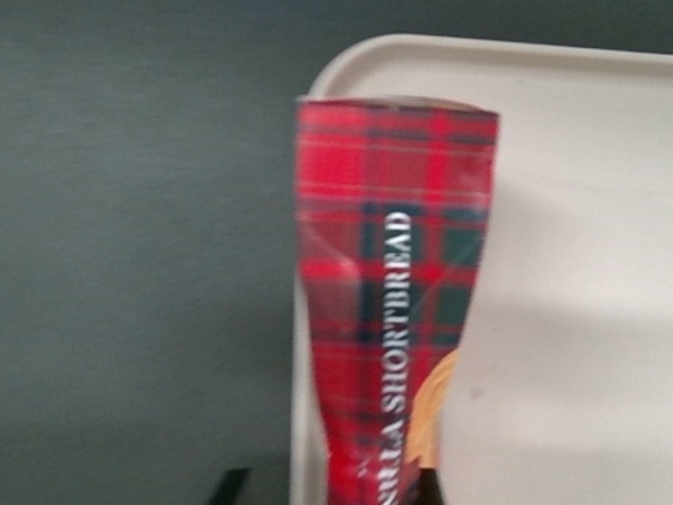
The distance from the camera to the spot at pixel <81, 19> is 21.5 centimeters.
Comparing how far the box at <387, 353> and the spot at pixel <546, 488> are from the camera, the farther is the spot at pixel <546, 488>.
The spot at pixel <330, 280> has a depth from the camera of 12.2 centimeters.
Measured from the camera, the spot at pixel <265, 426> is 22.1 centimeters away.
